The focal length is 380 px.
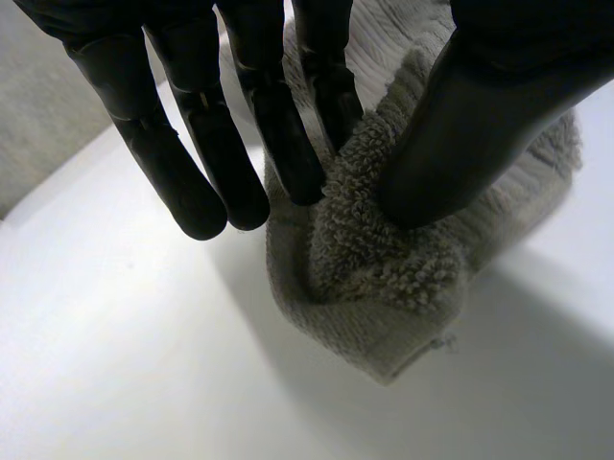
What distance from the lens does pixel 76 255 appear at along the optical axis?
331 mm

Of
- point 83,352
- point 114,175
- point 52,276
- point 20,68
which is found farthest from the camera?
point 20,68

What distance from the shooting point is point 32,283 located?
339mm

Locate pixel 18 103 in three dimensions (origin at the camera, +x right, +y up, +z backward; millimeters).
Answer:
(-414, 185, -534)

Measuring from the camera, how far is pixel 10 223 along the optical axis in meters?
0.538

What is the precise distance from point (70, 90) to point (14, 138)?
108mm

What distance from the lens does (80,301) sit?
0.948 ft

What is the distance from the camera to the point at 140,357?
233 millimetres

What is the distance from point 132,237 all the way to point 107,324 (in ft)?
0.253

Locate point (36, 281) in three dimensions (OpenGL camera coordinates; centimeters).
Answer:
(-24.4, -4.3, -33.6)

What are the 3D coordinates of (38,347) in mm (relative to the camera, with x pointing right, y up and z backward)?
(-201, -85, -278)

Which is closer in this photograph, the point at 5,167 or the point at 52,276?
the point at 52,276

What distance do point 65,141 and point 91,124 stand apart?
0.155ft

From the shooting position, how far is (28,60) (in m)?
0.517

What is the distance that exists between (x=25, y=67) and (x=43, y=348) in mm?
445

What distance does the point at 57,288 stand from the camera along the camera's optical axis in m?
0.314

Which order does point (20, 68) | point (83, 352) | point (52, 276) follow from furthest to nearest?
point (20, 68) > point (52, 276) > point (83, 352)

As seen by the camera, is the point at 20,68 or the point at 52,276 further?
the point at 20,68

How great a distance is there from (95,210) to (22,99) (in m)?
0.313

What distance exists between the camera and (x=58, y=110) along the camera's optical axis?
558 mm

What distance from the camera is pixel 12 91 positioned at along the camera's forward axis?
52.5cm

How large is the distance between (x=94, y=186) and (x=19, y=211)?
0.249m
